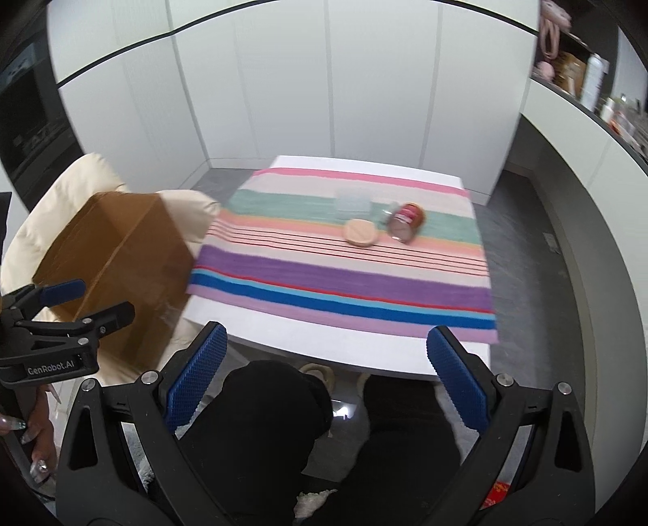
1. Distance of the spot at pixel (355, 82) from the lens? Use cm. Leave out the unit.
91.4
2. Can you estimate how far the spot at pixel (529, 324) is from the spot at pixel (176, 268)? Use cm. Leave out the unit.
123.3
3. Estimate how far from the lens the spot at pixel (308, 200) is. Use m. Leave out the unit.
0.571
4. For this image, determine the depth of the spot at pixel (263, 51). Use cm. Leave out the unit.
86.0
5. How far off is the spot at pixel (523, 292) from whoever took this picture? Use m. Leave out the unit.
0.859
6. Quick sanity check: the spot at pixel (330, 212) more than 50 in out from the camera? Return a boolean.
false
